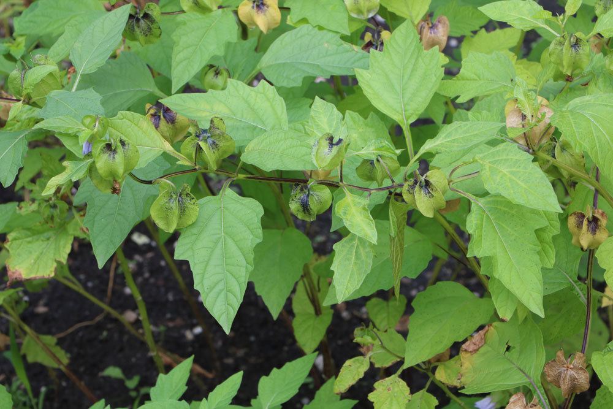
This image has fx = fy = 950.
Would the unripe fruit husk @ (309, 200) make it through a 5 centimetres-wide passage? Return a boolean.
true
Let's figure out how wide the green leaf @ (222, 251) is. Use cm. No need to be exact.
5
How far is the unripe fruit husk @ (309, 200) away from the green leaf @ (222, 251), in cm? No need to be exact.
7
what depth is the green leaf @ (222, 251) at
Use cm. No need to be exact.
64
